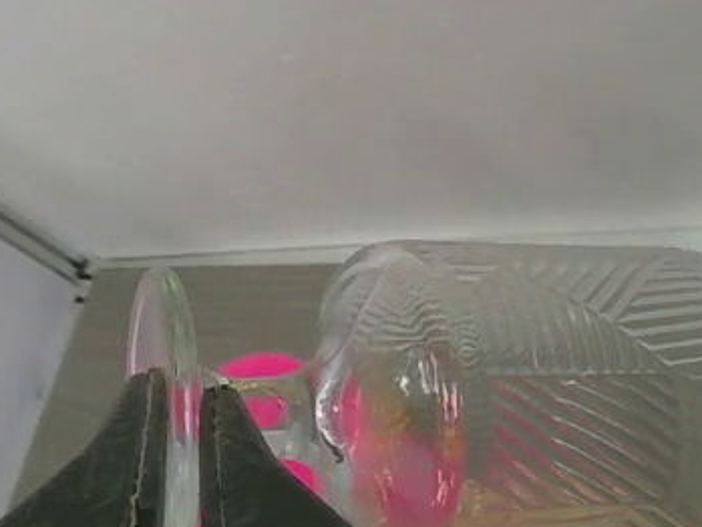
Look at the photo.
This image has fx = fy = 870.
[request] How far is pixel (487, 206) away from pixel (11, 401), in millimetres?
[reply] About 596mm, straight-line.
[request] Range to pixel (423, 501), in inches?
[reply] 5.8in from the camera.
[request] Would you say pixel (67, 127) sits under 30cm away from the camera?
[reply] No.
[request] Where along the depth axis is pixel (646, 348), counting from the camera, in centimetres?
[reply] 16.8cm.
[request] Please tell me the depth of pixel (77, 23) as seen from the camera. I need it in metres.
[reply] Depth: 0.589m.
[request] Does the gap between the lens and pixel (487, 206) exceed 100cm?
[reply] No.
